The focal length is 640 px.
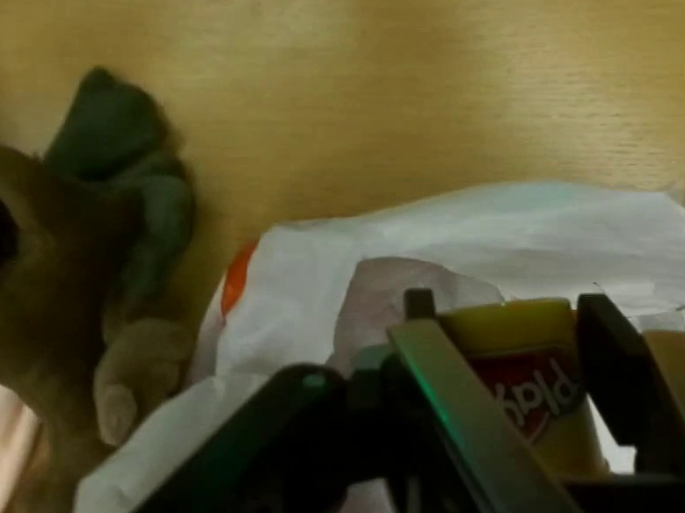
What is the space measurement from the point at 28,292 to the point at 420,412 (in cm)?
26.1

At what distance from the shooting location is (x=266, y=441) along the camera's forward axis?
9.9 centimetres

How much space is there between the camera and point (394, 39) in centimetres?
36.5

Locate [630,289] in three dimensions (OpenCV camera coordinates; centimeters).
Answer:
(13.0, 1.5, 28.2)

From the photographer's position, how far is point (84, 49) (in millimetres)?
412

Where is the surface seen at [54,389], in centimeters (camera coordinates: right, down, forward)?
(-13.4, 6.3, 31.6)

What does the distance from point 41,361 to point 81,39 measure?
0.211 metres

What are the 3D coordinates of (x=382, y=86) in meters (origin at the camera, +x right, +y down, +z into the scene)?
(0.023, -0.097, 0.365)

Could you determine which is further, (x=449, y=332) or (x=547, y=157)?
(x=547, y=157)

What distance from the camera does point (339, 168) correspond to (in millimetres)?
367

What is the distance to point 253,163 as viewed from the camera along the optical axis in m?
0.380

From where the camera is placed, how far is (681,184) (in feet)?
1.055

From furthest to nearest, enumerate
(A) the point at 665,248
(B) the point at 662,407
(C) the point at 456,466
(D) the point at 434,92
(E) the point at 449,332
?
(D) the point at 434,92 > (A) the point at 665,248 > (E) the point at 449,332 > (B) the point at 662,407 > (C) the point at 456,466

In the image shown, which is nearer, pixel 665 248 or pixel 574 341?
pixel 574 341

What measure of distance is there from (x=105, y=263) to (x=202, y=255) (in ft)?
0.193

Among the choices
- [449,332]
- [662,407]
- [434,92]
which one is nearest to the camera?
[662,407]

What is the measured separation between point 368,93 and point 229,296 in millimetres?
138

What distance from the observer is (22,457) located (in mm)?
386

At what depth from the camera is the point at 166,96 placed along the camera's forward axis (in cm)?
39.6

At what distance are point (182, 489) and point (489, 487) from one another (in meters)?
0.041

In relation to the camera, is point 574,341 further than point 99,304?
No

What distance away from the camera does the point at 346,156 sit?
36.7 cm

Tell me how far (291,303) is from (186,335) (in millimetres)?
69
